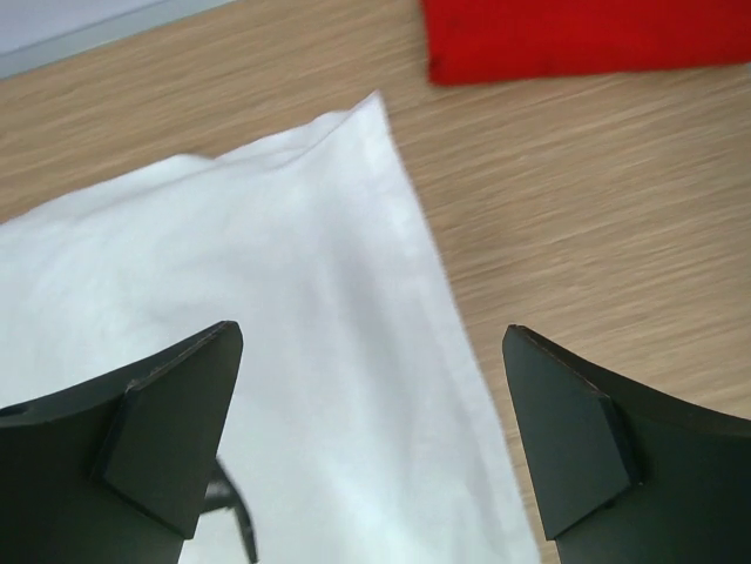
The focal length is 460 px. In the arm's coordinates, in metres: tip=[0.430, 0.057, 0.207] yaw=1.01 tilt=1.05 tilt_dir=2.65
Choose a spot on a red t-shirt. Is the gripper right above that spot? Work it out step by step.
Red t-shirt: at (587, 35)
Going straight down, the gripper lands at: (404, 351)
Offset right in the picture ≈ 0.133 m
Offset up in the picture ≈ 0.222 m
Picture right, in the arm's axes = (cos(yaw), sin(yaw)) = (cos(1.01), sin(1.01)) = (0.532, 0.847)
Picture up, in the arm's axes = (-sin(yaw), cos(yaw)) = (-0.847, 0.532)
Move = offset right × picture right + offset up × picture up = 0.133 × (0.532, 0.847) + 0.222 × (-0.847, 0.532) = (-0.117, 0.231) m
Target = tip + move = (0.430, 0.057) + (-0.117, 0.231) = (0.313, 0.288) m
Length of the move = √((-0.117)² + 0.231²) = 0.259 m
Lined up (within 0.02 m)? 0.259 ≥ 0.02, so no
